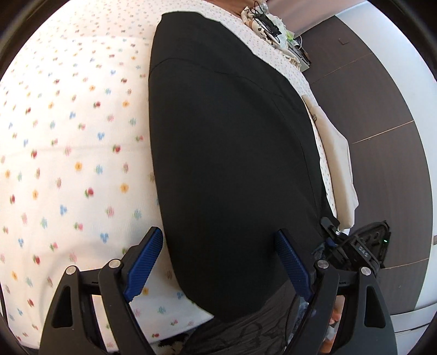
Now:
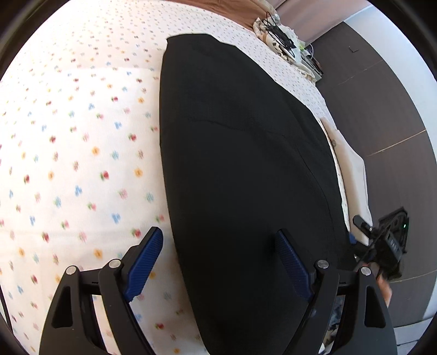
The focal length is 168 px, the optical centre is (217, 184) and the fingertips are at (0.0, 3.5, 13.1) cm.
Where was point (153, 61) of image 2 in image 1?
[145, 33]
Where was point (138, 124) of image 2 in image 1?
[130, 74]
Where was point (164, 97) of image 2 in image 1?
[152, 53]
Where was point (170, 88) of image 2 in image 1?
[161, 45]
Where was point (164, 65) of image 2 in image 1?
[155, 34]
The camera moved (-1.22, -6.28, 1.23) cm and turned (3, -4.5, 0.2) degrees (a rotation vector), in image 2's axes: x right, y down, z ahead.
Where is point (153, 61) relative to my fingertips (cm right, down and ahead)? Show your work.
Same point in image 1: (145, 33)
Lens distortion: too large to triangulate
Depth: about 18.5 cm
Right of the camera: about -9.5 cm
Down from the camera: about -18.0 cm
Offset = (right, down, depth) - fingertips = (-9.5, -18.0, 18.5) - (0.0, 3.5, 13.1) = (-9.5, -21.5, 5.4) cm
Would closing now pinch that exact spot? no
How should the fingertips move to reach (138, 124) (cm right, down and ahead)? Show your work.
Same point in image 1: (130, 74)
Lens distortion: too large to triangulate
Depth: about 15.0 cm
Right of the camera: about -8.1 cm
Down from the camera: about -6.1 cm
Offset = (right, down, depth) - fingertips = (-8.1, -6.1, 15.0) - (0.0, 3.5, 13.1) = (-8.1, -9.6, 1.9) cm
Would closing now pinch that exact spot? no
